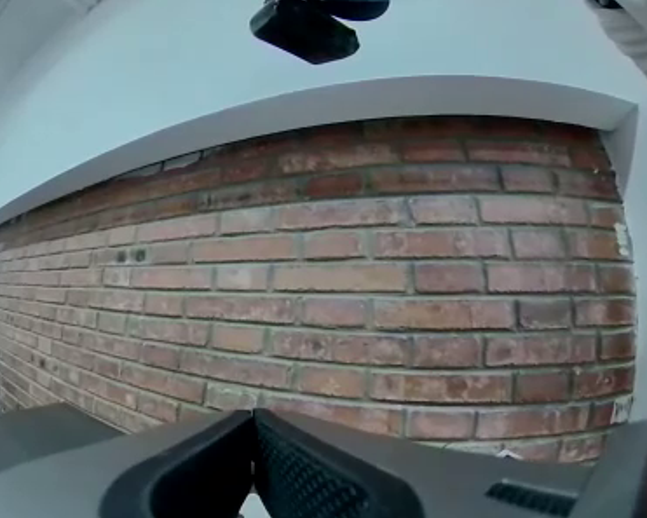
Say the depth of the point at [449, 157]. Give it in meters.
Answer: Along the camera's viewing axis, the point at [449, 157] is 0.505 m out.
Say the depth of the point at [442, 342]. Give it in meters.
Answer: Along the camera's viewing axis, the point at [442, 342] is 0.431 m out.
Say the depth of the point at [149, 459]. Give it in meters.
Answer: Along the camera's viewing axis, the point at [149, 459] is 0.051 m out.
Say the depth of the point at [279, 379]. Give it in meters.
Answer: Along the camera's viewing axis, the point at [279, 379] is 0.444 m out.
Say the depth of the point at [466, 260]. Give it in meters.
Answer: Along the camera's viewing axis, the point at [466, 260] is 0.458 m out.
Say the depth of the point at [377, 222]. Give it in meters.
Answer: Along the camera's viewing axis, the point at [377, 222] is 0.492 m out.
